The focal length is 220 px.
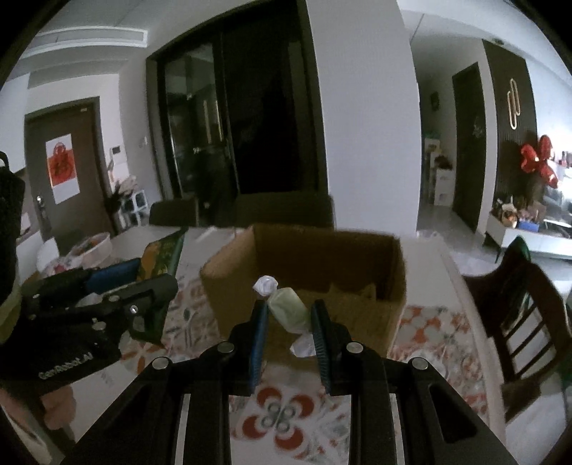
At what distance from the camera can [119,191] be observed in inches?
66.34

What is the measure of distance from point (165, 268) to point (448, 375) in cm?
36.2

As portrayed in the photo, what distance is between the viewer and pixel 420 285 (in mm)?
395

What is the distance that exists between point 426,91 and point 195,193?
4.053 m

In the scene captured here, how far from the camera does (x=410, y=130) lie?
1018mm

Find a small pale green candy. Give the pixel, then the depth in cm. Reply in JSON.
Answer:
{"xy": [288, 309], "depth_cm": 11.5}

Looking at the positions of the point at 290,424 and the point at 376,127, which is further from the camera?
the point at 376,127

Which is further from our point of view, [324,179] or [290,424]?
[324,179]

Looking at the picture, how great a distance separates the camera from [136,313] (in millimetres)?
96

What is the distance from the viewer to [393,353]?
0.895ft

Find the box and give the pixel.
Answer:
(304, 286)

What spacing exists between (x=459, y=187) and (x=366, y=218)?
7.441ft

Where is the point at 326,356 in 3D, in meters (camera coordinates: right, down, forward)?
(0.014, 0.043, 0.078)

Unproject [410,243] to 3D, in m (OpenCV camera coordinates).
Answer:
(0.336, -0.007, 0.547)

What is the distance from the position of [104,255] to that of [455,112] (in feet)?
13.031

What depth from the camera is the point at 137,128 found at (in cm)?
155.6

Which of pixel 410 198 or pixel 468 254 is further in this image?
pixel 468 254

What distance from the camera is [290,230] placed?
0.339 metres

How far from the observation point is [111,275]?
130 millimetres
